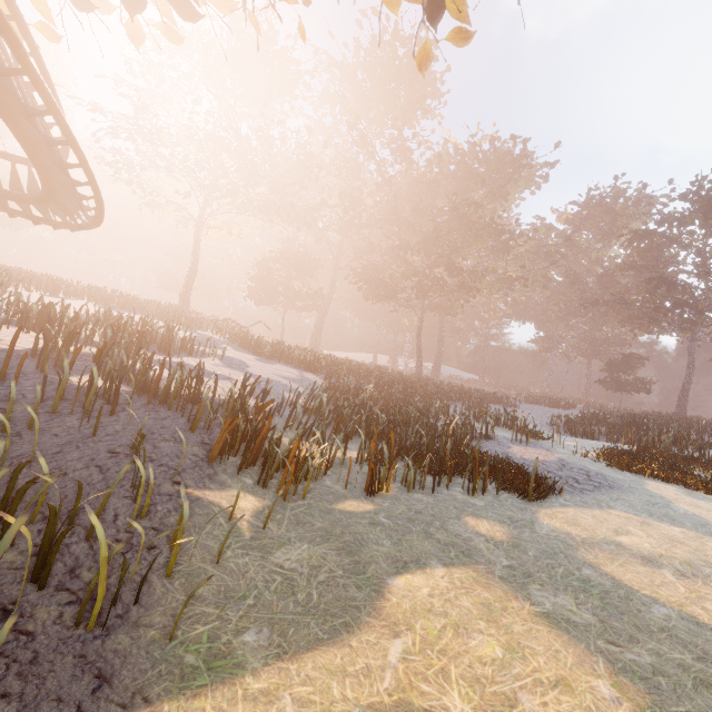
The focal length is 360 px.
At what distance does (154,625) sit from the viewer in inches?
124

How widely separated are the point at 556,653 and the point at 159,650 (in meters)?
3.84

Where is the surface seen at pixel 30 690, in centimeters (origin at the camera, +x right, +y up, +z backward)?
(-221, -227, -241)

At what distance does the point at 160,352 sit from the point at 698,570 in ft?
54.9

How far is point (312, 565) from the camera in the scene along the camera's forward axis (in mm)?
4617

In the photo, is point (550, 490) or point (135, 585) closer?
point (135, 585)

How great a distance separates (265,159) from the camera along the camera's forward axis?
27016mm

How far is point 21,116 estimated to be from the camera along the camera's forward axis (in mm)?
6617

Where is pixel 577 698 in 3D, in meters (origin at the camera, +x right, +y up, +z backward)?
(1.99, -3.07, -3.20)

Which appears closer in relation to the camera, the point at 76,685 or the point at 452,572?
the point at 76,685

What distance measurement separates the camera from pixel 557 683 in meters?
3.33

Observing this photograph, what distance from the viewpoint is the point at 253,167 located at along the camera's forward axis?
2625 centimetres

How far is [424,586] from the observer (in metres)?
4.57

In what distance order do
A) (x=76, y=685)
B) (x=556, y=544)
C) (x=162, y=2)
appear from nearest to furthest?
(x=76, y=685), (x=556, y=544), (x=162, y=2)

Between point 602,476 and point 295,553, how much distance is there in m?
10.9

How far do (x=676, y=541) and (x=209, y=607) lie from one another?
27.8 ft

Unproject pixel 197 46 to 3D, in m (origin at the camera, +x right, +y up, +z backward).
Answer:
(-12.91, 25.24, -29.00)

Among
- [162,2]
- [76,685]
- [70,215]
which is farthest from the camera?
[70,215]

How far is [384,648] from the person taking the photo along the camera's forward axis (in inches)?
137

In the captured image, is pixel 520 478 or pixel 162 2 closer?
pixel 162 2

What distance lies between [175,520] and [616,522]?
8.53 m

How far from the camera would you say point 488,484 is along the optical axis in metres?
9.23

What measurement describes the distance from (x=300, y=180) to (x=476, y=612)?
3509 cm
